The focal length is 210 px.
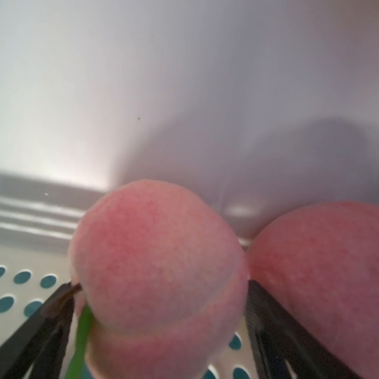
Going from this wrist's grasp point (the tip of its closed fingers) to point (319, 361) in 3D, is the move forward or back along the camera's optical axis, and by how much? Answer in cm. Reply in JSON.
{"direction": "back", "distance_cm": 2.8}

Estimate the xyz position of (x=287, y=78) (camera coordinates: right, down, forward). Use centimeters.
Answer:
(4.3, -4.7, 10.3)

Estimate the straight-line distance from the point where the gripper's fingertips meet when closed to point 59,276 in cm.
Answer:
6.1

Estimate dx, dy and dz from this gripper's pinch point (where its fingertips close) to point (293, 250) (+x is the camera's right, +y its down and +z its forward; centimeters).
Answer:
(6.0, -2.2, 0.7)

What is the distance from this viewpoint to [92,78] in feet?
0.30

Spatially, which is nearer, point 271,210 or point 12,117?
point 12,117

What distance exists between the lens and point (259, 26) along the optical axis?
93 millimetres

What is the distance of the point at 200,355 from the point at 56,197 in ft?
0.33

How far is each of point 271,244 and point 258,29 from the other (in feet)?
0.29

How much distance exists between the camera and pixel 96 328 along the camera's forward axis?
0.08 m

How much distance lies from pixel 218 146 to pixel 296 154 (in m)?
0.04

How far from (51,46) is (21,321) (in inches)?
4.72

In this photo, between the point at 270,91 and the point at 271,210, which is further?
the point at 271,210

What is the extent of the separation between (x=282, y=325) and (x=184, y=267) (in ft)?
0.12

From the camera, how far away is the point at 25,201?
4.35 inches

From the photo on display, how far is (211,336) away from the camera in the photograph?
0.09 m

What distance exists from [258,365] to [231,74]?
117 mm

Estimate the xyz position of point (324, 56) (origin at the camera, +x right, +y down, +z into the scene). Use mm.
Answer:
(58, -54, 102)

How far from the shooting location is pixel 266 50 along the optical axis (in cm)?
9.7

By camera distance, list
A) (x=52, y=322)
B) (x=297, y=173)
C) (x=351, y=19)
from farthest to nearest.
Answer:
(x=297, y=173) > (x=351, y=19) > (x=52, y=322)

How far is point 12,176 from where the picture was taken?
0.10m

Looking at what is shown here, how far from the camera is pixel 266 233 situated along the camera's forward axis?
118 mm

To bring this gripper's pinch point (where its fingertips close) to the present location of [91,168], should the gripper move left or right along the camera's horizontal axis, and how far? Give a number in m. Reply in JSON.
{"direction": "left", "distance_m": 0.038}

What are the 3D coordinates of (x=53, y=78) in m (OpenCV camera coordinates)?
(-0.064, -0.049, 0.088)

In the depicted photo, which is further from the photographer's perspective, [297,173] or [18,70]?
[297,173]

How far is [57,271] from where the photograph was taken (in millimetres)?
115

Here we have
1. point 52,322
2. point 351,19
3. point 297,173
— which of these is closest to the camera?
point 52,322
